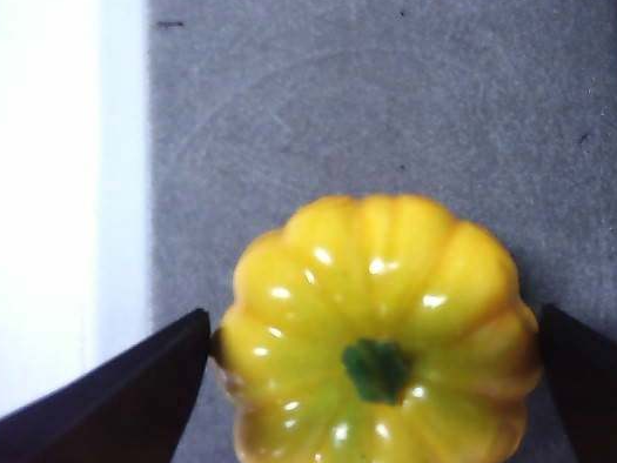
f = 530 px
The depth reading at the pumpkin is 10.5 cm.
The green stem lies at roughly 9.8 cm from the camera.
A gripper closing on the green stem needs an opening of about 1.2 cm.
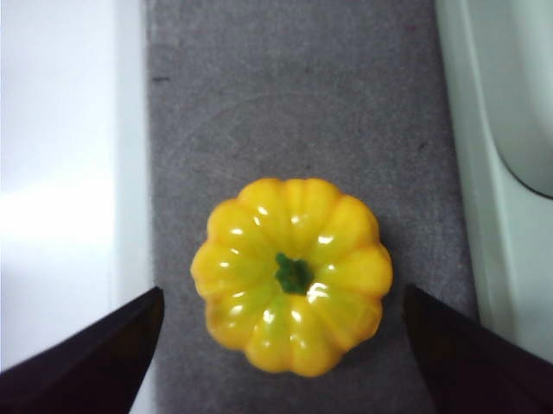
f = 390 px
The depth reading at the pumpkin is 13.2 cm.
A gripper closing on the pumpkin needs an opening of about 6.8 cm.
